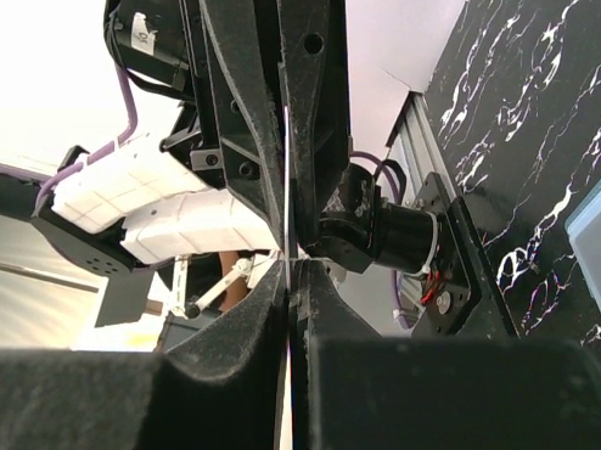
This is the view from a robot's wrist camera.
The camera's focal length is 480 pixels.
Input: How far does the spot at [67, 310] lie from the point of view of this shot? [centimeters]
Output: 274.5 cm
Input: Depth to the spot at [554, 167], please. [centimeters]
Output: 31.4 cm
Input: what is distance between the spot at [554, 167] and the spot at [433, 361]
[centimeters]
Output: 32.8 cm
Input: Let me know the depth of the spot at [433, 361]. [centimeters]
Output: 3.3 cm
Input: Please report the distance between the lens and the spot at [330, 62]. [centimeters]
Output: 21.1 cm
